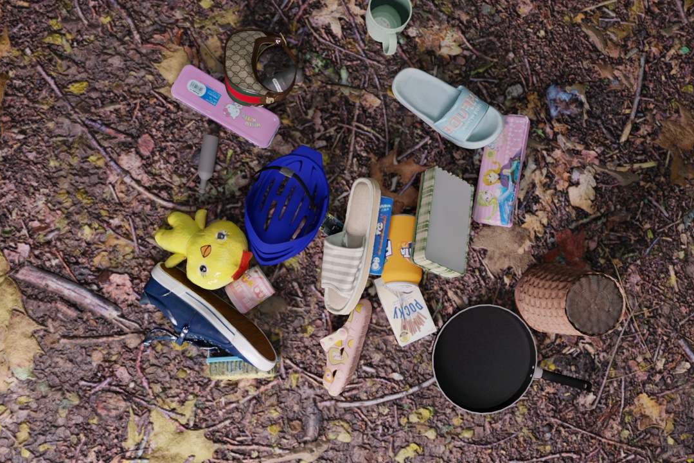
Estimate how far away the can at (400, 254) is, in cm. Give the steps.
Opposite edges: (410, 215), (398, 291)
True size across the view ≈ 15.3 cm
Apparent size = sqrt((410 - 398)^2 + (291 - 215)^2) = 77 px
Focal length ≈ 590 px
Depth = focal length * true size / apparent size = 590 * 15.3 / 77 = 117.2 cm
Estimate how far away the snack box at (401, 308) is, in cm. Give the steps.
Opposite edges: (379, 278), (407, 345)
True size across the view ≈ 14.9 cm
Apparent size = sqrt((407 - 379)^2 + (345 - 278)^2) = 73 px
Depth = focal length * true size / apparent size = 590 * 14.9 / 73 = 120.4 cm
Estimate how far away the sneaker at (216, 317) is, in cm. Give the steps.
Opposite edges: (146, 283), (270, 370)
True size across the view ≈ 28.4 cm
Apparent size = sqrt((270 - 146)^2 + (370 - 283)^2) = 151 px
Depth = focal length * true size / apparent size = 590 * 28.4 / 151 = 111.0 cm
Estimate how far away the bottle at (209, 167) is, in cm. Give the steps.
Opposite edges: (211, 135), (202, 193)
True size across the view ≈ 11.5 cm
Apparent size = sqrt((211 - 202)^2 + (193 - 135)^2) = 59 px
Depth = focal length * true size / apparent size = 590 * 11.5 / 59 = 115.0 cm
